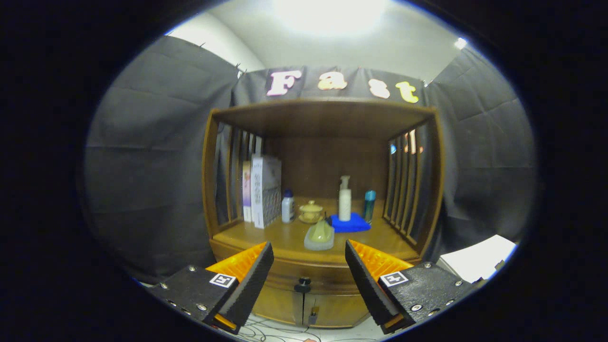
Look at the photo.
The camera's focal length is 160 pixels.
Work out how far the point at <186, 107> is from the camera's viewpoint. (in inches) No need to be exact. 28
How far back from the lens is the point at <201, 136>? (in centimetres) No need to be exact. 87
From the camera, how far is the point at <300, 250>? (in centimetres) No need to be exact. 34
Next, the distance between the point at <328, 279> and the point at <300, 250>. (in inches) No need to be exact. 4
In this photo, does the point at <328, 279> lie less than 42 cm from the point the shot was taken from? Yes
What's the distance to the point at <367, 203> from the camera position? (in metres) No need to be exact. 0.51
